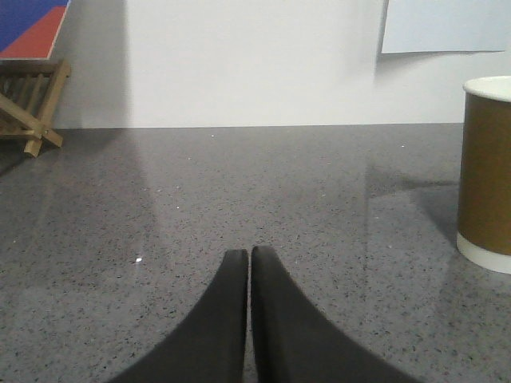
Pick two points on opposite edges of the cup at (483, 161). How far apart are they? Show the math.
True size ≈ 14.2 cm
Endpoints: (483, 77), (483, 267)
Size in pixels = 267 − 77 = 190 px
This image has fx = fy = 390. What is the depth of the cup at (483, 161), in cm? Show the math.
Depth = focal length × true size ÷ size in pixels = 390 × 14.2 ÷ 190 = 29.1 cm
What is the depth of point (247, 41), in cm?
62.8
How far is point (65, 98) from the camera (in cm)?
68.9
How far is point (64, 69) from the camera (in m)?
0.63
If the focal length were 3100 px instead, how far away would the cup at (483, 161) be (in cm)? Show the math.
Depth = focal length × true size ÷ size in pixels = 3100 × 14.2 ÷ 190 = 231.7 cm
